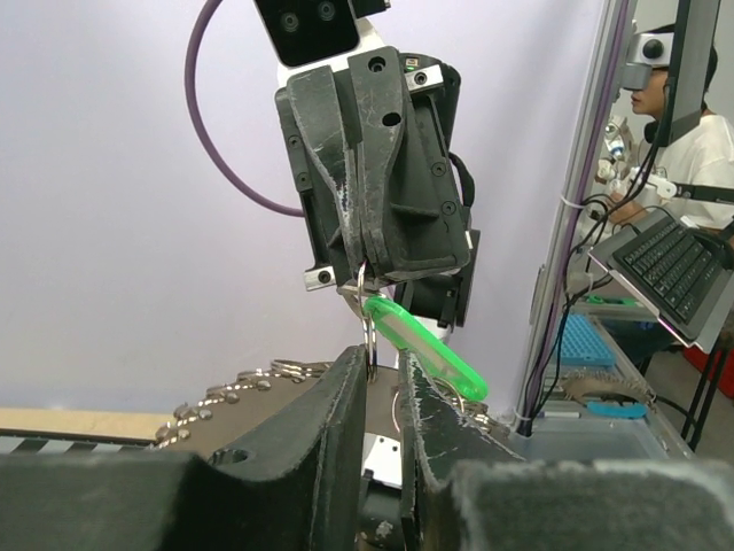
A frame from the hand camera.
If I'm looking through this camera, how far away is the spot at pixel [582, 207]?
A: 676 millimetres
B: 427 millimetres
A
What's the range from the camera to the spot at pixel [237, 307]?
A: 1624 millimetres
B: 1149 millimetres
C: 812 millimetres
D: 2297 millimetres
C
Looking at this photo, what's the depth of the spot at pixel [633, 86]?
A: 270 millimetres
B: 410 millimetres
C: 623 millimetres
C
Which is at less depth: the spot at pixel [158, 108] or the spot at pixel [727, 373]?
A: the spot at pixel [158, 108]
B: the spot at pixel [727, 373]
A
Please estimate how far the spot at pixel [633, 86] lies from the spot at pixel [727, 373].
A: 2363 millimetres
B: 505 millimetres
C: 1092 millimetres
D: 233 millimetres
A
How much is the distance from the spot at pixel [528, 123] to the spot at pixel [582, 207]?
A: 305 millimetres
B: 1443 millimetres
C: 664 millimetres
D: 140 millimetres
D
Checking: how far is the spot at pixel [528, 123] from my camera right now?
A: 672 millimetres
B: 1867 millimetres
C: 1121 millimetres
A
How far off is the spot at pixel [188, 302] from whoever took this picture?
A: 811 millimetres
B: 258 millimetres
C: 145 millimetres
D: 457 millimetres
A
